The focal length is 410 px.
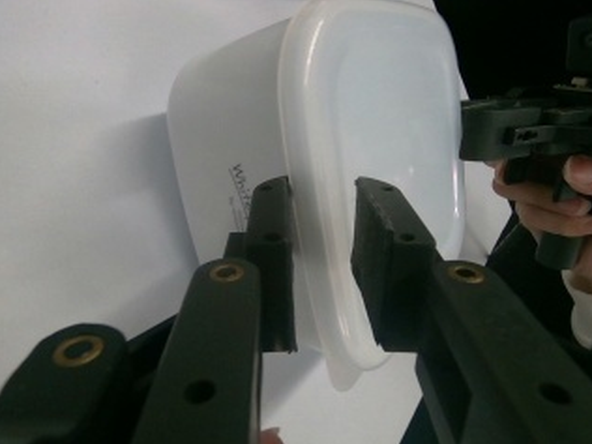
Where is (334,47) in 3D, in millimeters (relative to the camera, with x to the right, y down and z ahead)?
(11, -49, 115)

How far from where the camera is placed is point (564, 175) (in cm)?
21.1

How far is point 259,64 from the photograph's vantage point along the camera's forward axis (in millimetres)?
120

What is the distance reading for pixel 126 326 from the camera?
0.131 metres

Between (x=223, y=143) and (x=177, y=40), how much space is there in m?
0.069

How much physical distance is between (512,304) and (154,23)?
0.167 metres

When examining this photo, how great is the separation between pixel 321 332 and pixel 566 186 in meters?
0.181

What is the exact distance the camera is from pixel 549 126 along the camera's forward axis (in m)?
0.193

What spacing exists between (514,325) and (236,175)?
3.81 inches

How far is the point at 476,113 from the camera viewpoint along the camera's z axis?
183 mm

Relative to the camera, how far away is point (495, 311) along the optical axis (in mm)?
63

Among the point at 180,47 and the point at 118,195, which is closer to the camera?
the point at 118,195

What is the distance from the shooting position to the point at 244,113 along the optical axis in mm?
126

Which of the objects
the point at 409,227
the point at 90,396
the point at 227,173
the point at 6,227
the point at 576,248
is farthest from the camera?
the point at 576,248

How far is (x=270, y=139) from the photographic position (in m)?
0.121

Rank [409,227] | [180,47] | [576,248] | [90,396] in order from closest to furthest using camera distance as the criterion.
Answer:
[90,396] → [409,227] → [180,47] → [576,248]

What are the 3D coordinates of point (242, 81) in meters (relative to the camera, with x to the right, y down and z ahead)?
(-0.016, -0.043, 0.125)

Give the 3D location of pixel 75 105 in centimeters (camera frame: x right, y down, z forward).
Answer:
(-7.3, -3.9, 13.5)

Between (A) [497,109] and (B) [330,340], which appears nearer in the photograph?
(B) [330,340]

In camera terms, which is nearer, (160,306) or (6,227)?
(6,227)

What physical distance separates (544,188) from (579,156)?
0.143 feet

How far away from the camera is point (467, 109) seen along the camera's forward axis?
0.187 meters
